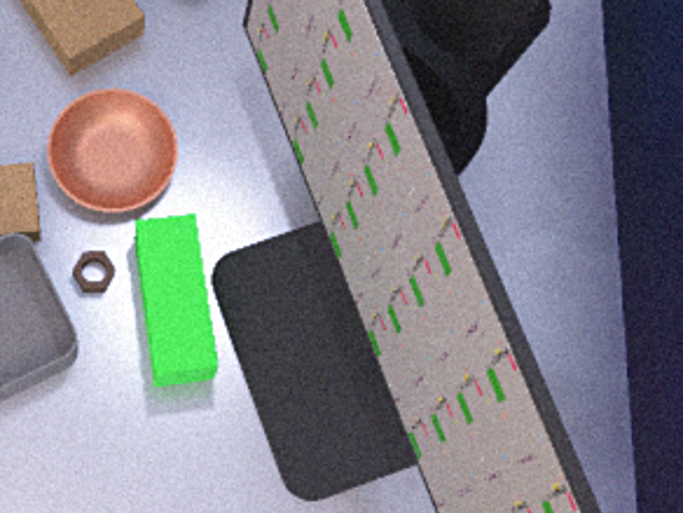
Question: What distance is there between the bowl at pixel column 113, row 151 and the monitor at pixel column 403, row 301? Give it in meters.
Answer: 0.38

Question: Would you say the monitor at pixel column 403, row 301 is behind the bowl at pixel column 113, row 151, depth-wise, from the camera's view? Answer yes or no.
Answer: No.

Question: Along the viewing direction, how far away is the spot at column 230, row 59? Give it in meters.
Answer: 1.34

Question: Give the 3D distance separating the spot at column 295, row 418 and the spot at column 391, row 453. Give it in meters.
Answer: 0.08

